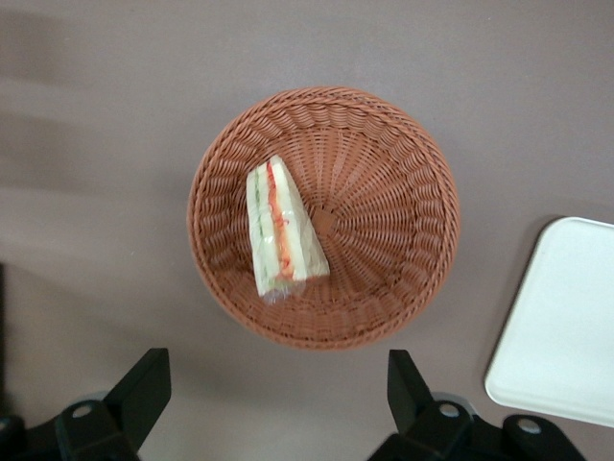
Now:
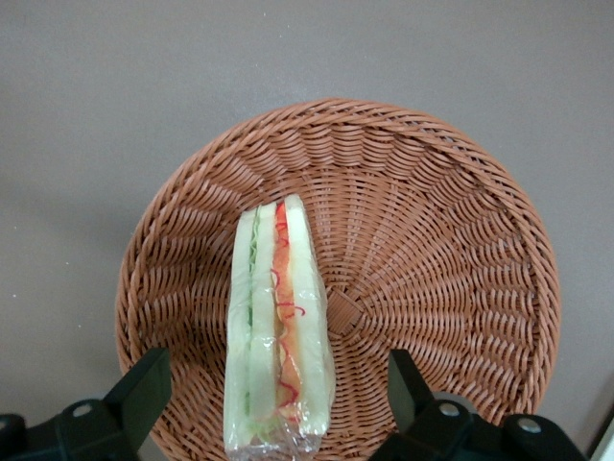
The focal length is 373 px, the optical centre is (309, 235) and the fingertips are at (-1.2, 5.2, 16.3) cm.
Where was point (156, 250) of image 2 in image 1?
[203, 207]
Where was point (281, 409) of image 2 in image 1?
[282, 271]
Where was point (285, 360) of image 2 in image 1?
[281, 248]
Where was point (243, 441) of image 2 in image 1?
[266, 289]
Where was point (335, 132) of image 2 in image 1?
[288, 111]
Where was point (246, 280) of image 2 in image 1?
[256, 212]
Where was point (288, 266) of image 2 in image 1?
[276, 199]
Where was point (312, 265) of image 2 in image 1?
[291, 195]
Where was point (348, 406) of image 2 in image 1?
[344, 280]
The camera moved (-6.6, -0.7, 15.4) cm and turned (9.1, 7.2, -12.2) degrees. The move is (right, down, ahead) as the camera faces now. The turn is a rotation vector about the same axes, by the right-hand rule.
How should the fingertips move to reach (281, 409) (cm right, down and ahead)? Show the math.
In image 1: (282, 271)
Lens distortion: small
Corrected for the turn = (282, 271) rotated by (-9.1, -7.2, 12.2) degrees = (219, 321)
Shift in y = 321 - 409 = -88 px
Pixels from centre = 321 - 235 = 86 px
Depth = (focal length * move down - pixels from centre * move ahead) / shift = (373 * (-0.7) - 86 * 15.4) / (-88) = (-261.1 - 1324.4) / (-88) = -1585.5 / (-88) = 18.0 cm
Right of the camera = (x - centre x) * depth / focal length = (281 - 309) * 18.0 / 373 = -1.4 cm
Down from the camera = (y - centre y) * depth / focal length = (409 - 235) * 18.0 / 373 = 8.4 cm
From the fingertips = (right, down, depth) - fingertips = (-1.4, 8.4, 18.0) - (-1.2, 5.2, 16.3) = (-0.2, 3.2, 1.7) cm
Between the fingers? no
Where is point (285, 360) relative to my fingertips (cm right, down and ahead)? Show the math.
In image 1: (281, 248)
Lens distortion: small
Corrected for the turn = (281, 248) rotated by (-9.1, -7.2, 12.2) degrees = (224, 297)
Shift in y = 297 - 360 = -63 px
Pixels from centre = 297 - 235 = 62 px
Depth = (focal length * move down - pixels from centre * move ahead) / shift = (373 * (-0.7) - 62 * 15.4) / (-63) = (-261.1 - 954.8) / (-63) = -1215.9 / (-63) = 19.3 cm
Right of the camera = (x - centre x) * depth / focal length = (285 - 309) * 19.3 / 373 = -1.2 cm
Down from the camera = (y - centre y) * depth / focal length = (360 - 235) * 19.3 / 373 = 6.5 cm
From the fingertips = (right, down, depth) - fingertips = (-1.2, 6.5, 19.3) - (-1.2, 5.2, 16.3) = (0.0, 1.3, 3.0) cm
Between the fingers? no
